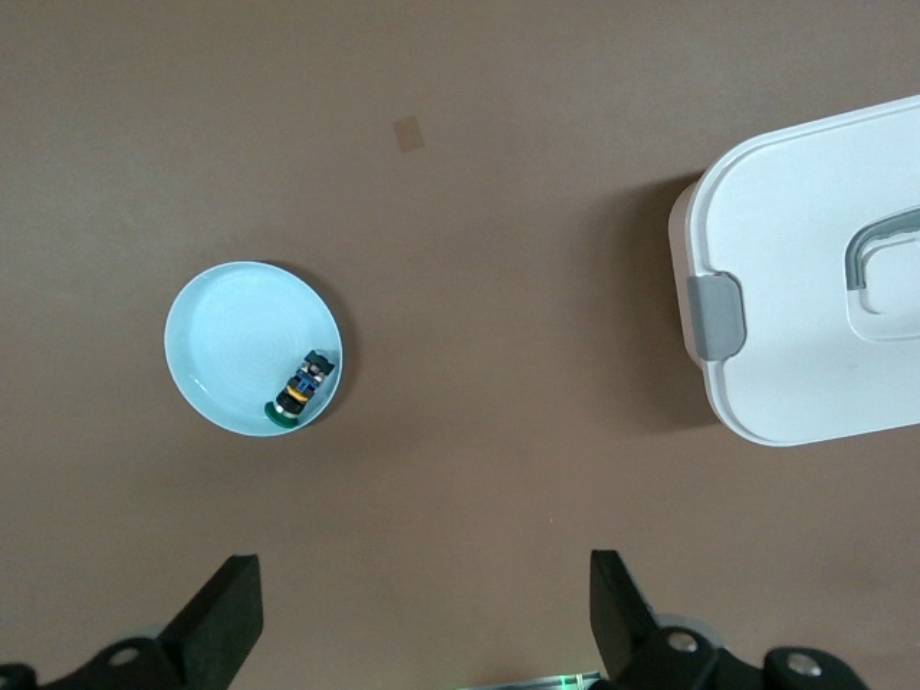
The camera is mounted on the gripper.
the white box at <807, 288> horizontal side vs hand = right
